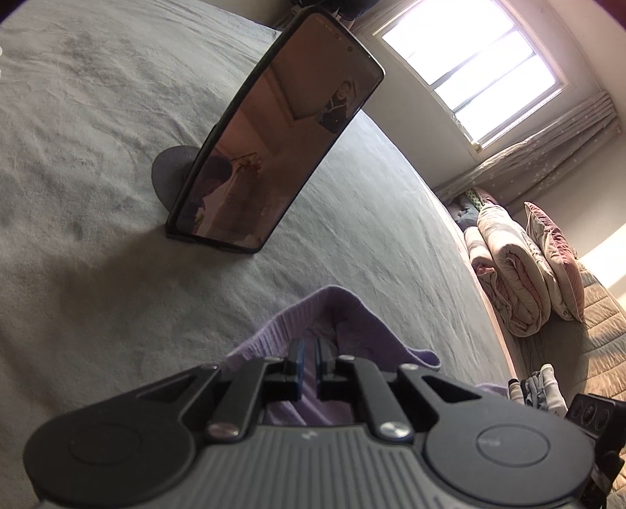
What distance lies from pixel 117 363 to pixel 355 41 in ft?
0.70

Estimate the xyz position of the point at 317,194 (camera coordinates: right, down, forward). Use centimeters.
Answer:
(1.1, -9.7, 34.0)

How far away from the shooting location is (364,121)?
1119 mm

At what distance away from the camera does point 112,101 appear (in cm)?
17.3

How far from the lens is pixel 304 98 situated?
0.490ft

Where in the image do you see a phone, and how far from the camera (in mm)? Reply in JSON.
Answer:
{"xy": [274, 145], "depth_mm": 163}

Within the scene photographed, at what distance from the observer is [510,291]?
107.5cm

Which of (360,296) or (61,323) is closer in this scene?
(61,323)

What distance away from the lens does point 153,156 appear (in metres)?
0.19

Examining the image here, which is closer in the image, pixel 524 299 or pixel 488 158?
pixel 524 299

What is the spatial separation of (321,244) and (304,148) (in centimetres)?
12.5

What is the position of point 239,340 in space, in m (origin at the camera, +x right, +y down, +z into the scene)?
(-0.040, 0.038, 0.166)

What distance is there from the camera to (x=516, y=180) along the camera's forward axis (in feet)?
6.64

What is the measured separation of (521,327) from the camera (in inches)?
42.77

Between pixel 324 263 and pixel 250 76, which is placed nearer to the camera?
pixel 250 76

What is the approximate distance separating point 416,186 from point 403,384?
109.4 centimetres

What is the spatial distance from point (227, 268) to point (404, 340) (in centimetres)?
21.6

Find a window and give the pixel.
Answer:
(477, 67)

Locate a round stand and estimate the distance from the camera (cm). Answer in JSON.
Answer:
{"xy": [172, 172], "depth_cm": 19.3}

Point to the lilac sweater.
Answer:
[372, 337]

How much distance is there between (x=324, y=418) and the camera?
158mm
